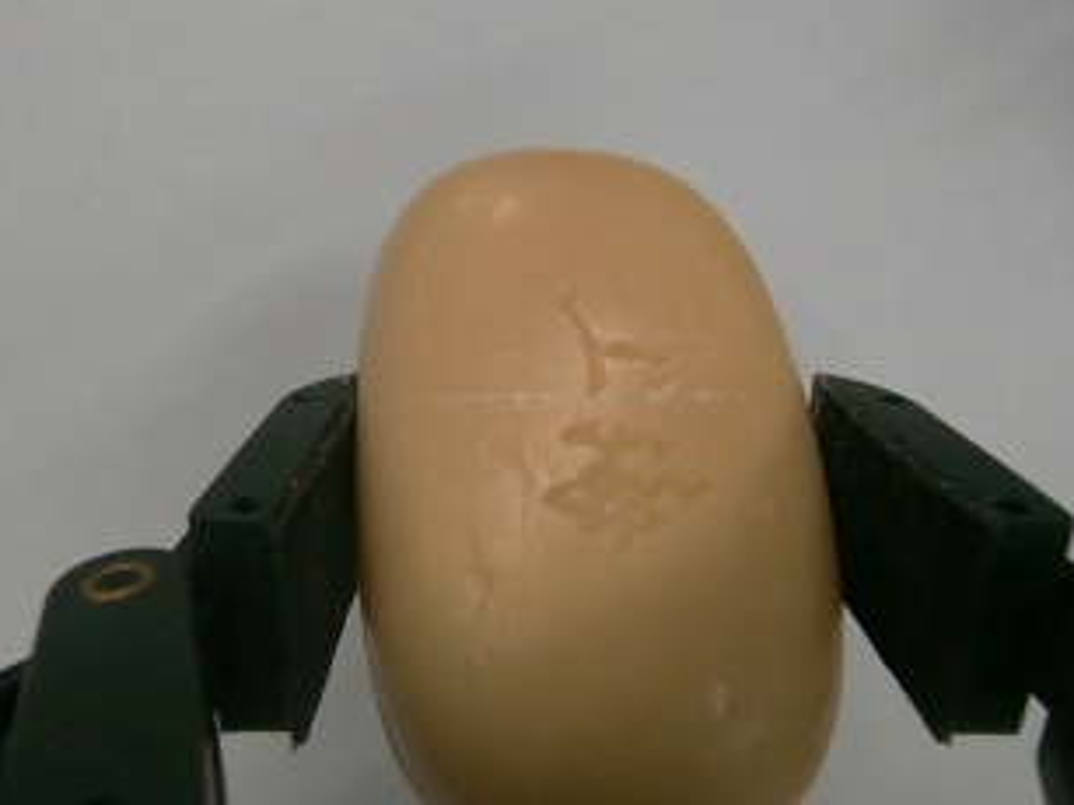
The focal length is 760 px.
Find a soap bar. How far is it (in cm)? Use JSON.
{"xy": [596, 551], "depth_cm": 7.5}
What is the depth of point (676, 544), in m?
0.077
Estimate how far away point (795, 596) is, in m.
0.080
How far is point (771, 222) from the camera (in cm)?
19.3
